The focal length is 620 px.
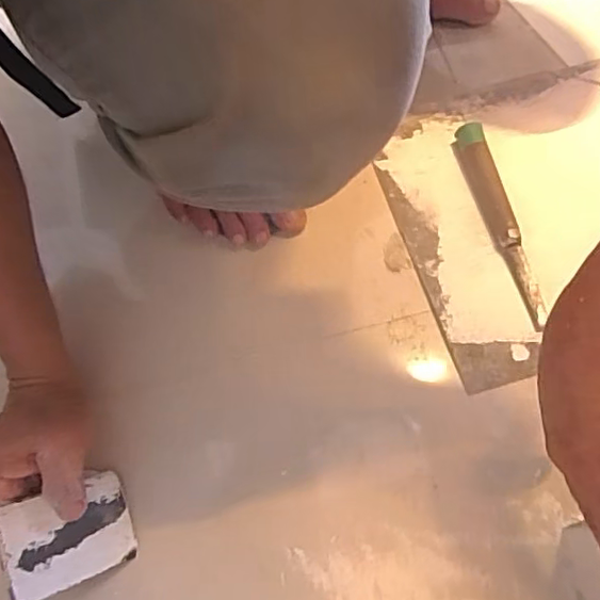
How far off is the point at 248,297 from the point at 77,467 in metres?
0.204

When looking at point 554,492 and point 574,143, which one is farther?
point 574,143

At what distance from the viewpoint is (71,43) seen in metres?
0.262

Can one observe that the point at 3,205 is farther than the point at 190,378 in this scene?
No

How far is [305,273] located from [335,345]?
0.247ft

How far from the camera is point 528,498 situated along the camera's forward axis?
0.477 meters

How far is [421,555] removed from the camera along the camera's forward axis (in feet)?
1.513

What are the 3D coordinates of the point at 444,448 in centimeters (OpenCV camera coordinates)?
(11.6, 11.9, 49.6)

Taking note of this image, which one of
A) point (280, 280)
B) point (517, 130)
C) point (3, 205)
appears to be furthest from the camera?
point (517, 130)

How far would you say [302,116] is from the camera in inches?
8.73

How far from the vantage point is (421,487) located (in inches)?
19.01

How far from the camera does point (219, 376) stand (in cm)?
51.5

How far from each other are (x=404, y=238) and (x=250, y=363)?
0.182 m

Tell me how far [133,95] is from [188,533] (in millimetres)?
349

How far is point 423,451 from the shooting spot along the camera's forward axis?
1.625ft

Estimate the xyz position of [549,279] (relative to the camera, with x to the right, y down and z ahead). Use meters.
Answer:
(0.230, -0.019, 0.575)

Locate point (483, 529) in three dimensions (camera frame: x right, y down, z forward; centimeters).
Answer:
(14.0, 17.5, 46.9)

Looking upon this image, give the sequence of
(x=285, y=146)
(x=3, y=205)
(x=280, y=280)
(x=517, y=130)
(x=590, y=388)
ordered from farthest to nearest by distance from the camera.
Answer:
(x=517, y=130)
(x=280, y=280)
(x=3, y=205)
(x=590, y=388)
(x=285, y=146)

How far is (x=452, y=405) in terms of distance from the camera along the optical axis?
51.0 centimetres

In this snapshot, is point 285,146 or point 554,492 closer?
point 285,146

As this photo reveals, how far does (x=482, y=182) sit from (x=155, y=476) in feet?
1.269

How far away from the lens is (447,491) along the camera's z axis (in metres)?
0.481

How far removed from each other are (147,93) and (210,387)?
311 millimetres
